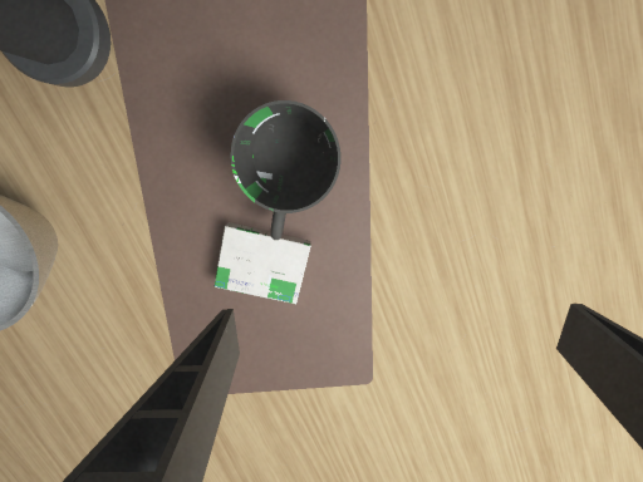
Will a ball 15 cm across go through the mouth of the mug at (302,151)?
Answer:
No.
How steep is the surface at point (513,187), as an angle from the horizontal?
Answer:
Around 0 degrees.
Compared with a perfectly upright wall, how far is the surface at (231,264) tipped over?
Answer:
Around 90 degrees.
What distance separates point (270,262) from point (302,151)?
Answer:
Around 12 cm.
